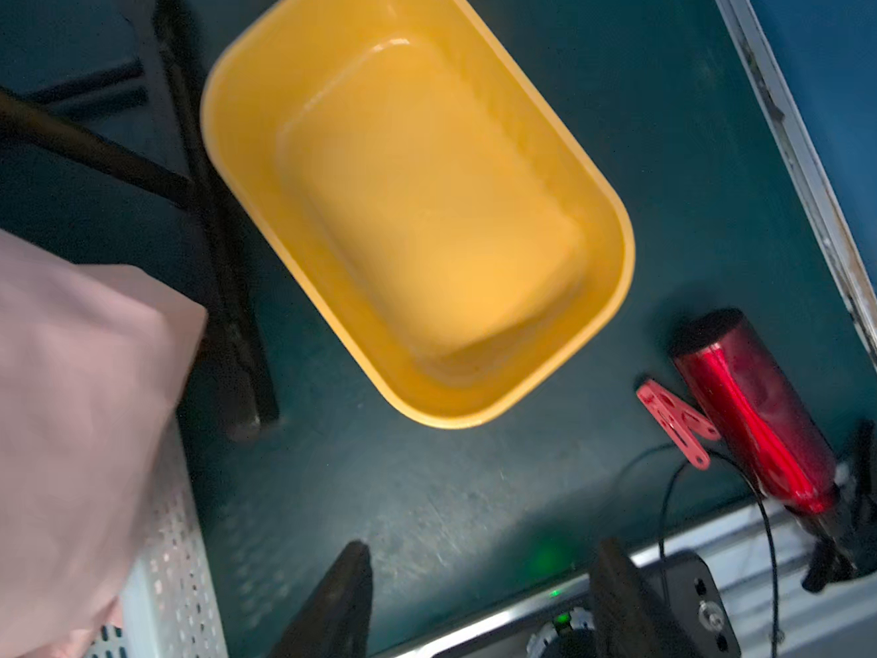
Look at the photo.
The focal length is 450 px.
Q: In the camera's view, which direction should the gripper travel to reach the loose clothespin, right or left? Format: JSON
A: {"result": "right"}
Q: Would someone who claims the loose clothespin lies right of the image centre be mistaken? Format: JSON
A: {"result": "no"}
